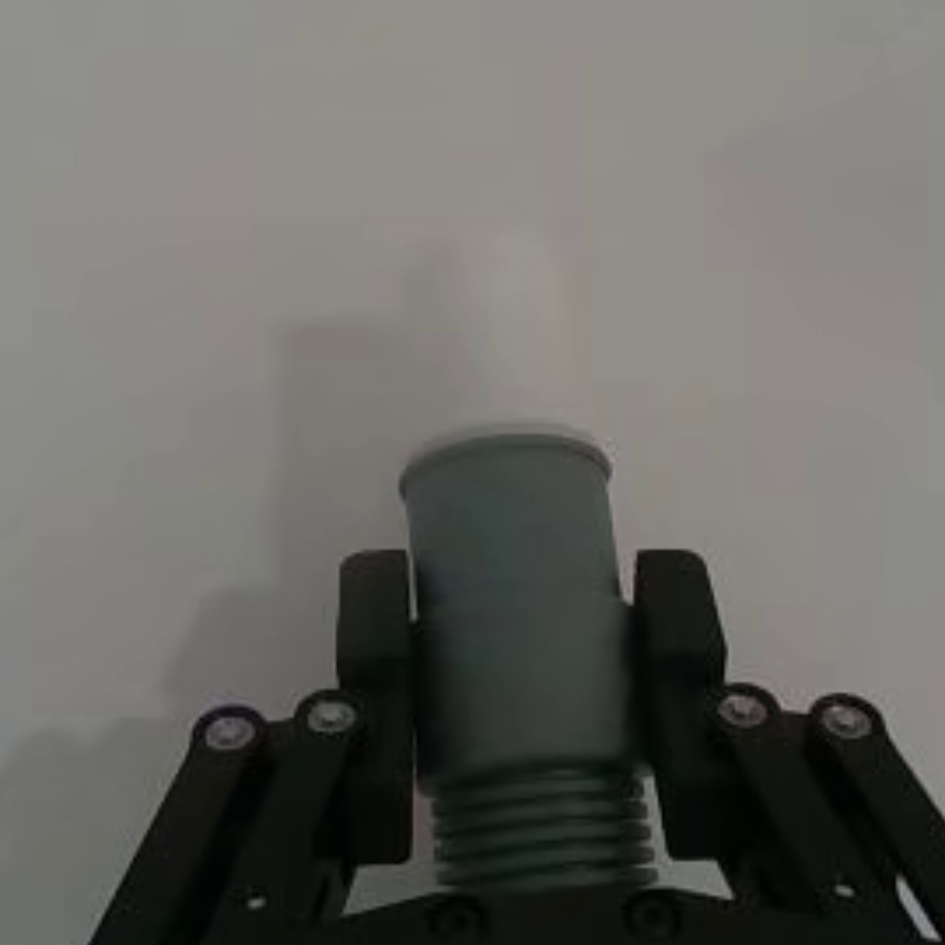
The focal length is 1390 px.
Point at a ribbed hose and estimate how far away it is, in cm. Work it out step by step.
Position in the image: (561, 824)
Edges: (434, 835), (644, 823)
Apparent span = sqrt((644 - 434)^2 + (835 - 823)^2) = 210 px
True span ≈ 2.4 cm
Distance = focal length * true span / apparent span = 1390 * 2.4 / 210 = 15.9 cm
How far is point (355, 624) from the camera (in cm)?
16.3
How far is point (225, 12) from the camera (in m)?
0.247
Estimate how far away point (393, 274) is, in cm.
22.4
